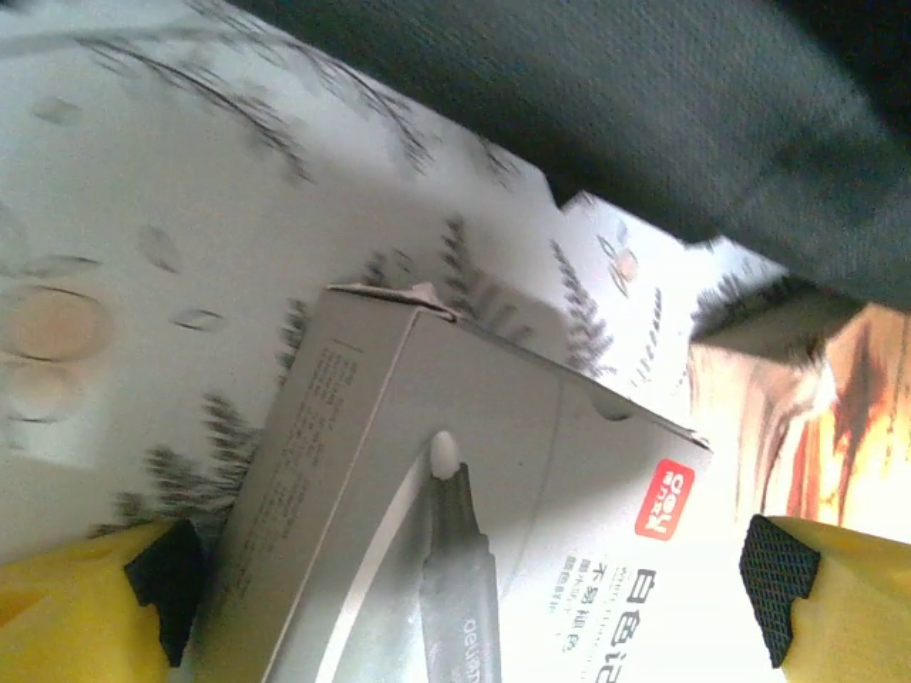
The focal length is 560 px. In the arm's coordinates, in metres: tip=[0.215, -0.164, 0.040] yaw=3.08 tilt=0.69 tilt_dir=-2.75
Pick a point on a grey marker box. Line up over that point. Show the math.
Grey marker box: at (570, 484)
Where the gripper would land: (471, 545)
Error right in the picture: about 0.014 m
Error up in the picture: about 0.010 m
Picture right, in the arm's axes = (cos(yaw), sin(yaw)) = (cos(3.08), sin(3.08)) = (-0.998, 0.062)
Picture up, in the arm's axes = (-sin(yaw), cos(yaw)) = (-0.062, -0.998)
Move = error right * picture right + error up * picture up = 0.014 * (-0.998, 0.062) + 0.010 * (-0.062, -0.998) = (-0.015, -0.009) m
New position = tip + move = (0.215, -0.164) + (-0.015, -0.009) = (0.200, -0.173) m
Distance to move = sqrt((-0.015)^2 + (-0.009)^2) = 0.017 m
Lined up before moving (within 0.02 m)? 0.017 < 0.02, so yes
